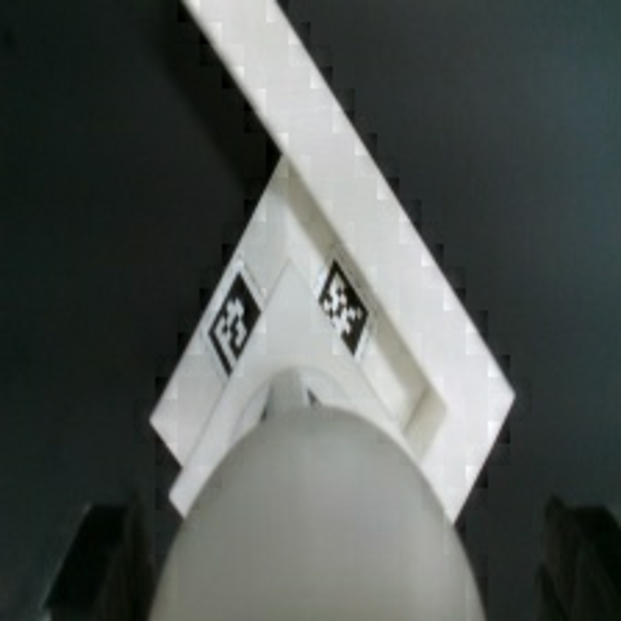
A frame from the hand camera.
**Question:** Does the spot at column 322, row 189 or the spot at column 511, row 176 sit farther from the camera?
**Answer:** the spot at column 511, row 176

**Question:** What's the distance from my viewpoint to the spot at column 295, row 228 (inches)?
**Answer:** 7.1 inches

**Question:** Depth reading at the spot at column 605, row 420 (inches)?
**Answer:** 8.4 inches

